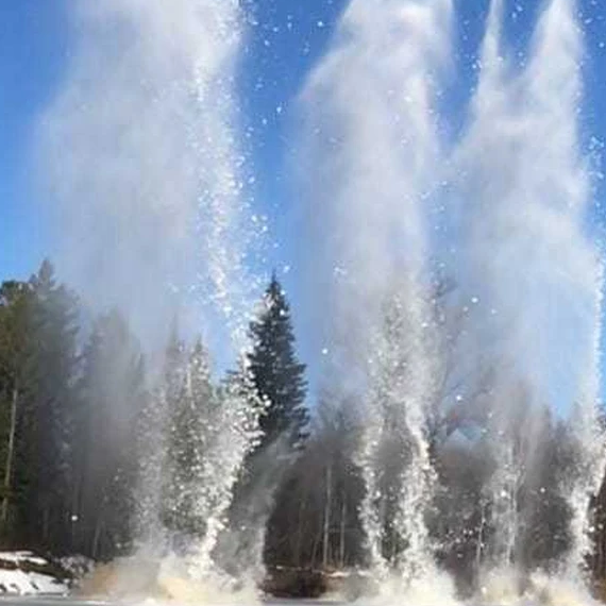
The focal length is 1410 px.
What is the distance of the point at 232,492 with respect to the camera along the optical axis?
51.5 m

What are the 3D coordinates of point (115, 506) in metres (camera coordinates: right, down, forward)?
(-8.88, 9.65, 67.38)

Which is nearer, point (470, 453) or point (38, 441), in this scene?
point (470, 453)

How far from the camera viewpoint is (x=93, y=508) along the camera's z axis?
72554 mm

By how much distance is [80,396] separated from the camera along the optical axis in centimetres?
7862

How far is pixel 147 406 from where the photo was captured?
2046 inches

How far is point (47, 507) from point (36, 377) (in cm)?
768

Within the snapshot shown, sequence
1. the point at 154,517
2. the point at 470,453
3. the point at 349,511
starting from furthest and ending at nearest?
1. the point at 349,511
2. the point at 470,453
3. the point at 154,517

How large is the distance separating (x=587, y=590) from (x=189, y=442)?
762 inches

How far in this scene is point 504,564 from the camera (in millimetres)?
56771

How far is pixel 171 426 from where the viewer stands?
159 feet

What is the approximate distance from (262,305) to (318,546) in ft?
46.9

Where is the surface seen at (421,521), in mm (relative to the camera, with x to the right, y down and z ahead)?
(4482, 8266, 53136)

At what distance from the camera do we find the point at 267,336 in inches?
3100

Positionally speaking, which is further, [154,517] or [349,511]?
[349,511]

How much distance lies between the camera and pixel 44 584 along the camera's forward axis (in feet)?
188

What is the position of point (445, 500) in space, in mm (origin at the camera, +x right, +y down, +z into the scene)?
(5742, 7926, 56384)

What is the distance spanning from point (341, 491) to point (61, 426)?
642 inches

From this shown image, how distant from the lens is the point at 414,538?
53.1m

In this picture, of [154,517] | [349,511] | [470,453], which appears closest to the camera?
[154,517]

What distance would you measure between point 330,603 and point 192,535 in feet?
27.7

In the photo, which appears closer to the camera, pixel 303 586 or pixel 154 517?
pixel 154 517

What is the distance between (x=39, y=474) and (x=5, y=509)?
6.68 metres
